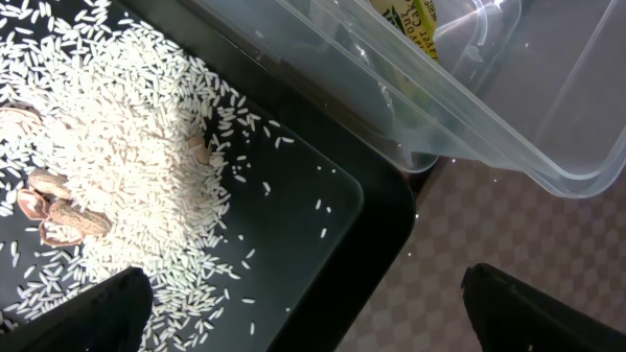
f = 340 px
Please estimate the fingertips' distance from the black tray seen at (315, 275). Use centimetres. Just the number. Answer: 11.3
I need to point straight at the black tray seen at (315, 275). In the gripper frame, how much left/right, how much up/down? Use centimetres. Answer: 0.7 to the right, 7.6 down
